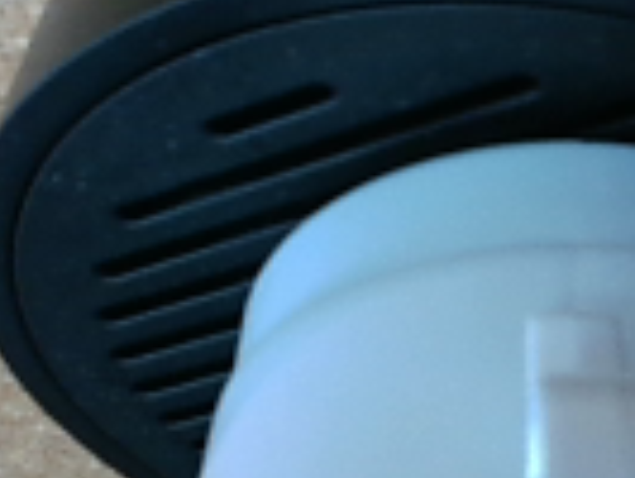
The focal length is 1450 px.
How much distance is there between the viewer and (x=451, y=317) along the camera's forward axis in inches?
4.67

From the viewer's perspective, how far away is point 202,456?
0.598 feet

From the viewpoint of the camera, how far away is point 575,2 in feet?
0.369

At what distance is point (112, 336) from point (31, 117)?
0.035m

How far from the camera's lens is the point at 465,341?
0.117 m

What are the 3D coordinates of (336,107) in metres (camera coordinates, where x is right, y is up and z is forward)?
(0.002, 0.011, 0.128)

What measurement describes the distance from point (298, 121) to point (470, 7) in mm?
22

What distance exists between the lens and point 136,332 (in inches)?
6.39

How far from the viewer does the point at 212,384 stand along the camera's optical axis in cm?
16.9

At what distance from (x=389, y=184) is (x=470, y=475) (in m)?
0.031

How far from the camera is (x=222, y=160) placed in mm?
136

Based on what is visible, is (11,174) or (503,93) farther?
(11,174)

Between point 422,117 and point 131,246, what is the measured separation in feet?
0.123

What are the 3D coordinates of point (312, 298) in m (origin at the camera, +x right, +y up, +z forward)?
(0.000, -0.005, 0.130)

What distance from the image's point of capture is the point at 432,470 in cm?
11.2

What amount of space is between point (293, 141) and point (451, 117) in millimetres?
15

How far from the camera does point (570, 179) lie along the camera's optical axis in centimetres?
12.3

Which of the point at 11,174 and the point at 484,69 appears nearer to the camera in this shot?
the point at 484,69

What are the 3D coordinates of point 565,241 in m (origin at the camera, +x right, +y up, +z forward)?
(0.020, 0.000, 0.119)
